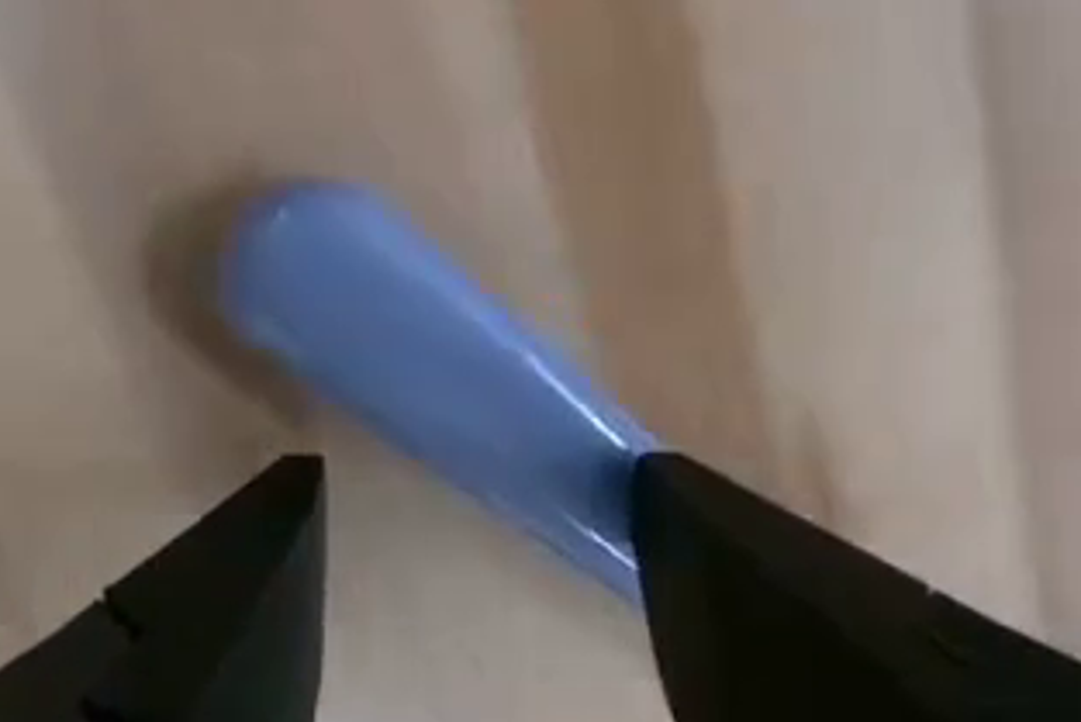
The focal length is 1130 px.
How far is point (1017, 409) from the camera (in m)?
0.134
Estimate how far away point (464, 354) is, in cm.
11.3
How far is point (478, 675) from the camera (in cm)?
13.5
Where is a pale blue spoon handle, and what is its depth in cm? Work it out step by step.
Position in the image: (350, 295)
Edges: (408, 452), (507, 314)
Apparent size = sqrt((507 - 408)**2 + (452 - 314)**2) = 170 px
True size ~ 1.7 cm
Distance = focal length * true size / apparent size = 1130 * 1.7 / 170 = 11.3 cm
